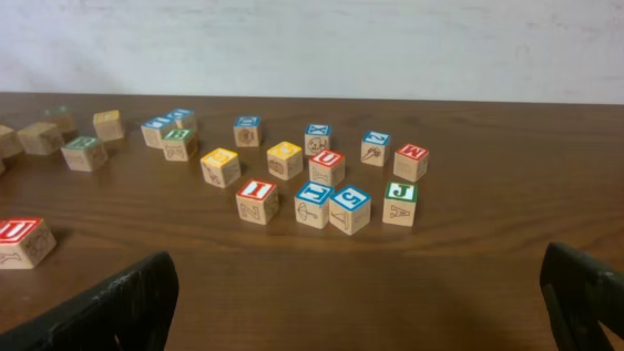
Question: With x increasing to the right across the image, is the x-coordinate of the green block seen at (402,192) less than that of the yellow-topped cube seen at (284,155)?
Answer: no

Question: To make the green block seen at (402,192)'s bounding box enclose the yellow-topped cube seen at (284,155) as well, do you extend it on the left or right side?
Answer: left

